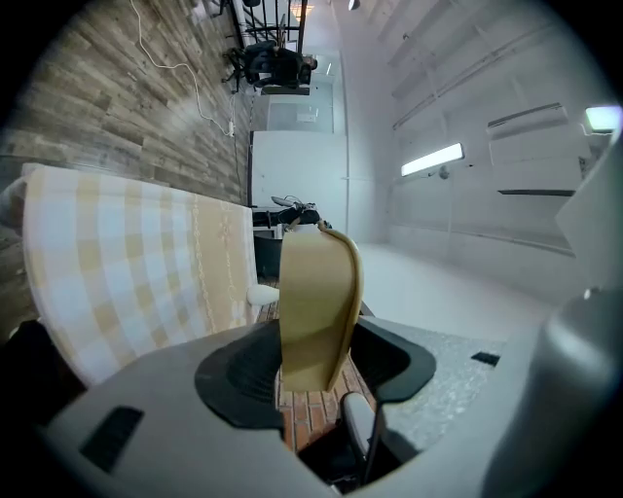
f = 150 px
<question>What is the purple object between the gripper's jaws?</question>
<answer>It's yellow, not purple.</answer>
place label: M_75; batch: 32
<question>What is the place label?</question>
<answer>M_75</answer>
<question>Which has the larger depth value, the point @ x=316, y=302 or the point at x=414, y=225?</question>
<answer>the point at x=414, y=225</answer>
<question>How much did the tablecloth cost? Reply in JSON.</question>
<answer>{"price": null, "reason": "can't tell from the photo"}</answer>
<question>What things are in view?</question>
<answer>Checked tablecloth, yellow curved object, gripper, ceiling lights, wood-look floor, cable</answer>
